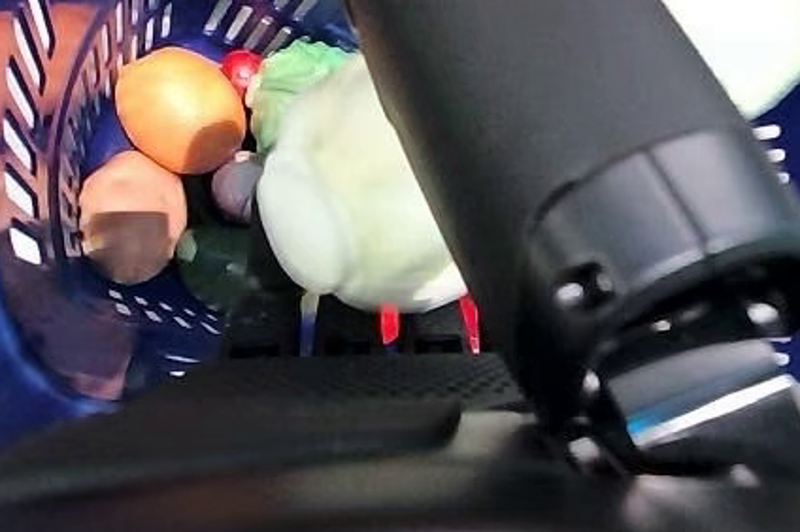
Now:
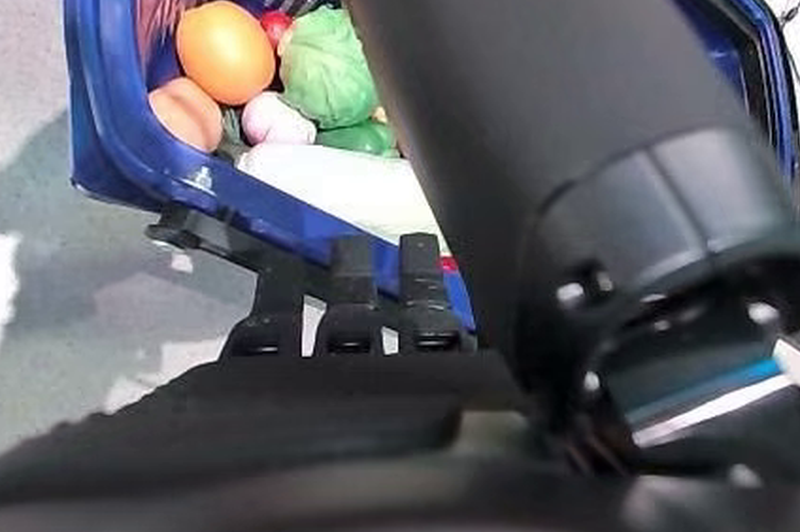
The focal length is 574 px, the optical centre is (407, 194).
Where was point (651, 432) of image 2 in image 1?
on the gripper
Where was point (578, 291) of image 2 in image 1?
on the gripper
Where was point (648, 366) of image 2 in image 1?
on the gripper
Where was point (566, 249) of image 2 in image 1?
on the gripper
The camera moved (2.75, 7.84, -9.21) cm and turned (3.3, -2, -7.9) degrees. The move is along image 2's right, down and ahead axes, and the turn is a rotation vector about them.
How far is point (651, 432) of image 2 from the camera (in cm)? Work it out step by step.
Match in image 1: it moves with the camera, so can't triangulate
Depth: about 5.0 cm
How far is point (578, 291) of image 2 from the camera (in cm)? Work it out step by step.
Match in image 1: it moves with the camera, so can't triangulate
Depth: about 5.1 cm
